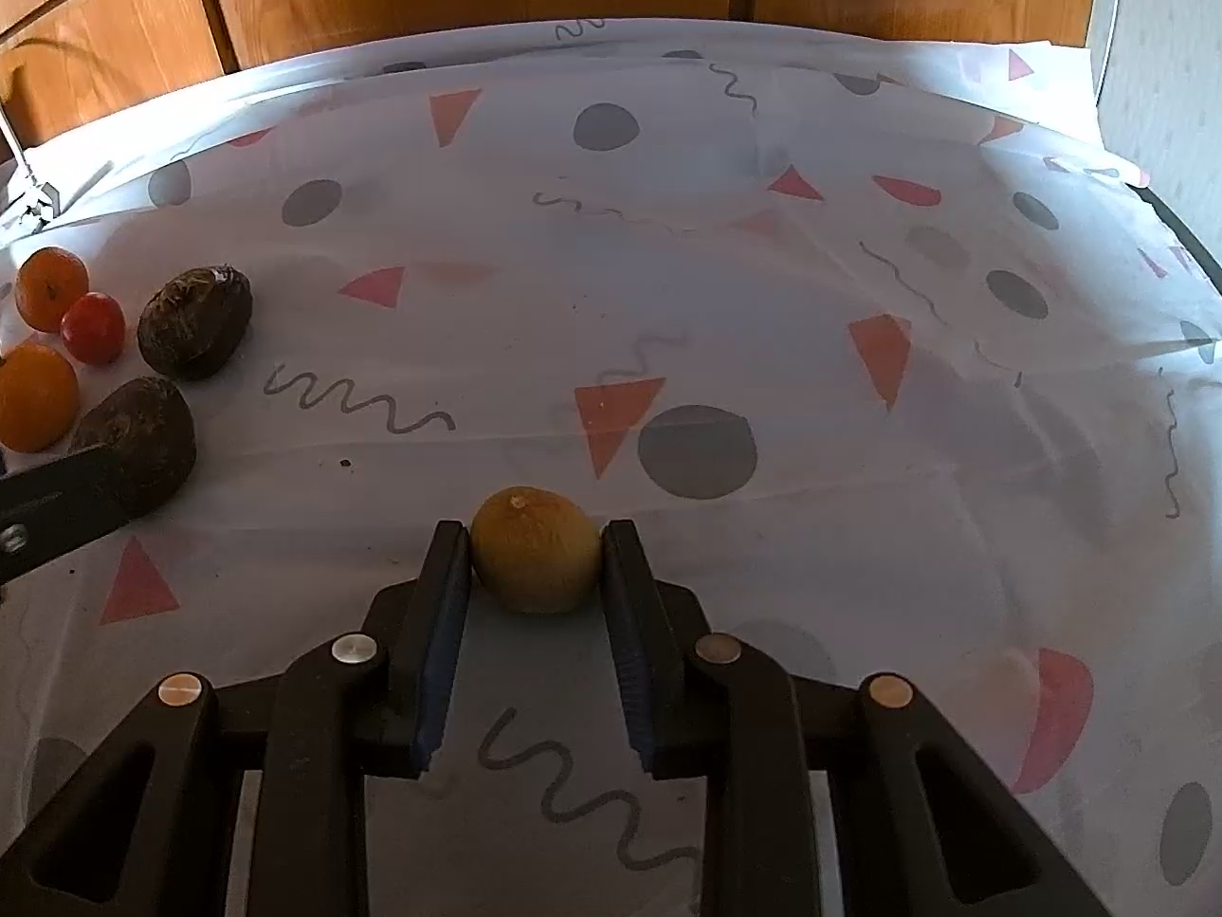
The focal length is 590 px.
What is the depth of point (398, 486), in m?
0.141
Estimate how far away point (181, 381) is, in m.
0.175
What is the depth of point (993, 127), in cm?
23.0
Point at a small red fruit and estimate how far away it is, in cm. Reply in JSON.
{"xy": [96, 321], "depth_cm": 17.8}
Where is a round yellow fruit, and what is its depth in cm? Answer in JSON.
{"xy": [538, 552], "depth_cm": 10.9}
